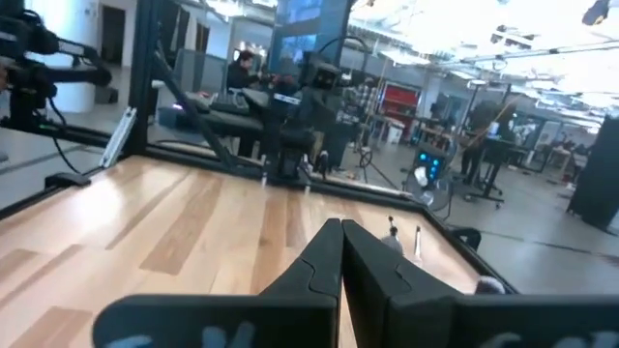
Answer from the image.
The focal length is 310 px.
In three-dimensional space, how far apart are the spot at x=140, y=272 and the spot at x=218, y=250, in m? Around 0.10 m, point to point.
How far away does the spot at x=282, y=61 sit from the point where this was shot, in m? About 1.41 m from the camera.
Give me the range from the camera to the spot at x=218, y=250. Report lengths in m. 0.44 m from the camera.
Does the spot at x=245, y=216 or the spot at x=437, y=45 sit farther from the camera? I'd go with the spot at x=437, y=45.
